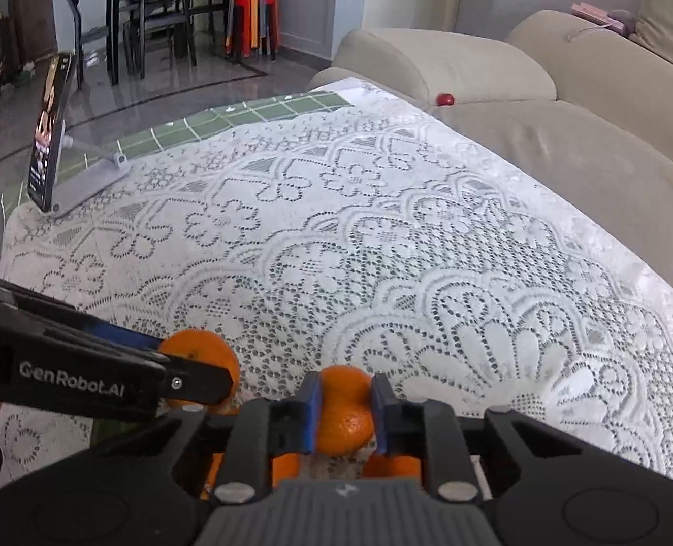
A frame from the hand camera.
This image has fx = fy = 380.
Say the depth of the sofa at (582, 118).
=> I'd say 0.674 meters.
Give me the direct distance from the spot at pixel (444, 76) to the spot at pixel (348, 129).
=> That's roughly 0.367 meters.
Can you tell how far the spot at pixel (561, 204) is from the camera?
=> 0.389 meters.
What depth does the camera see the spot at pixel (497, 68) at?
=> Its depth is about 0.772 meters.
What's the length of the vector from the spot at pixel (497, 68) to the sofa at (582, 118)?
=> The distance is about 0.241 meters.
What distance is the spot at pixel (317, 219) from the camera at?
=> Maybe 0.322 meters.
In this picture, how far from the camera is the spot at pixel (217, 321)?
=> Its depth is about 0.239 meters.
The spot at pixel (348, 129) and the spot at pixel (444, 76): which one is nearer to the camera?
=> The nearer one is the spot at pixel (348, 129).
